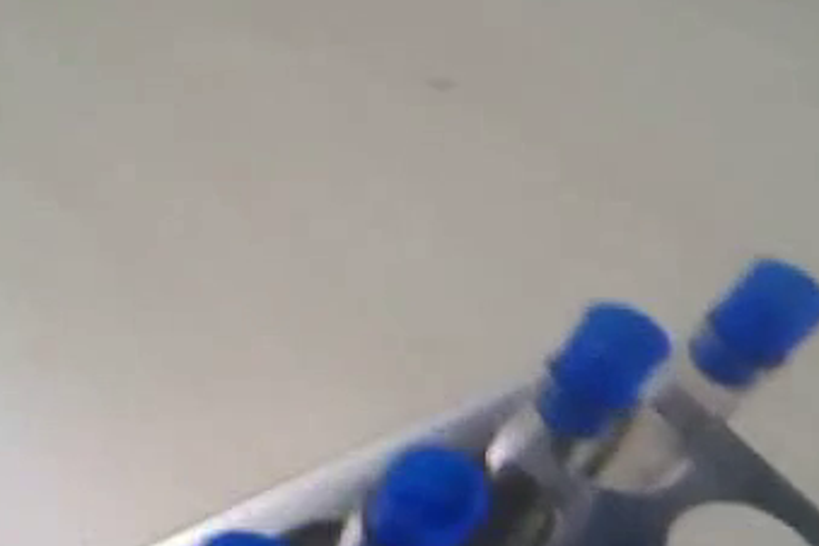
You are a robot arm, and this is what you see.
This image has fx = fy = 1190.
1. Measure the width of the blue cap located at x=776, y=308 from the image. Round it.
0.01 m
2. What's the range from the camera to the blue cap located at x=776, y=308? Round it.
0.16 m
